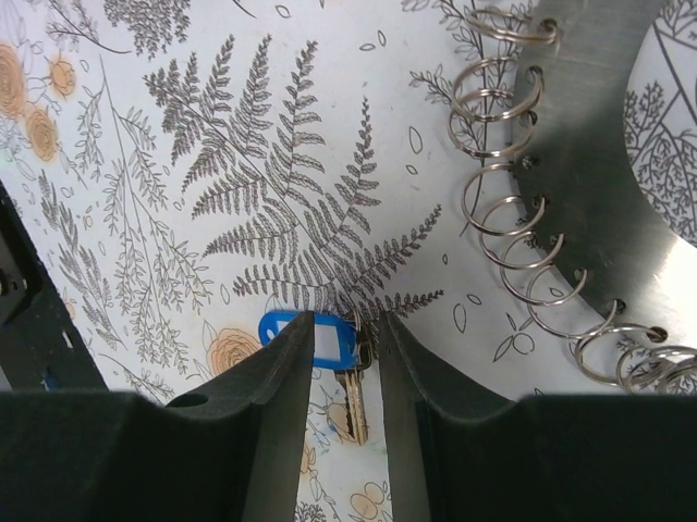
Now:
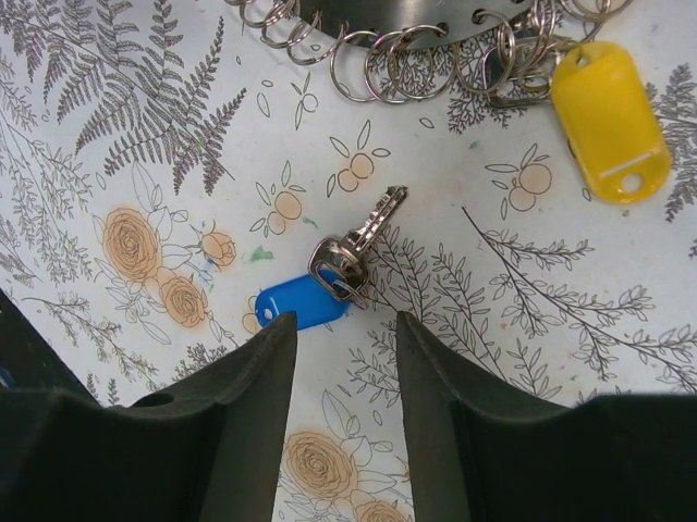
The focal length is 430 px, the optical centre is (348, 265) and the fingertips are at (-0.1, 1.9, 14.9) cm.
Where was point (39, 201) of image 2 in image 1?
[146, 279]
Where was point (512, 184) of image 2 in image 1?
out of view
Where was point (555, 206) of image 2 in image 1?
out of view
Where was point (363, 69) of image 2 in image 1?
[612, 343]
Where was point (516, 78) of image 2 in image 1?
out of view
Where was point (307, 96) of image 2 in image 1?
[523, 335]
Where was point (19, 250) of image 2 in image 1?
[109, 310]
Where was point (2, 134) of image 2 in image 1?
[123, 199]
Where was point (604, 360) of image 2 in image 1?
out of view
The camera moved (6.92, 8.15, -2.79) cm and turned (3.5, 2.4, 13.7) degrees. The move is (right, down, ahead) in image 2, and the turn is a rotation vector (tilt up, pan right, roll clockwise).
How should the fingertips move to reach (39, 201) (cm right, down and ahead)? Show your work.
In image 1: (146, 279)
Lens distortion: small
With the camera's turn undone = (146, 279) rotated by (-3.5, -2.4, -13.7) degrees = (135, 357)
Shift in y = 357 - 201 = 156 px
Pixels from centre = 357 - 265 = 92 px
Depth = (focal length · move down - pixels from centre · move ahead) / shift = (430 · 8.15 - 92 · (-2.79)) / 156 = (3504.5 - (-256.68)) / 156 = 3761.18 / 156 = 24.1 cm
Right of the camera ≈ -17.6 cm
Down from the camera ≈ -3.7 cm
Offset = (right, down, depth) - fingertips = (-17.6, -3.7, 24.1) - (-0.1, 1.9, 14.9) = (-17.5, -5.6, 9.2) cm
Between the fingers? no
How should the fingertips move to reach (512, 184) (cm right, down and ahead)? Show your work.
In image 1: out of view, so can't triangulate
Estimated depth ≈ 14.2 cm
Right of the camera = (x - centre x) · depth / focal length = (512 - 348) · 14.2 / 430 = 5.4 cm
Down from the camera = (y - centre y) · depth / focal length = (184 - 265) · 14.2 / 430 = -2.7 cm
Offset = (right, down, depth) - fingertips = (5.4, -2.7, 14.2) - (-0.1, 1.9, 14.9) = (5.5, -4.6, -0.7) cm
Between the fingers? no
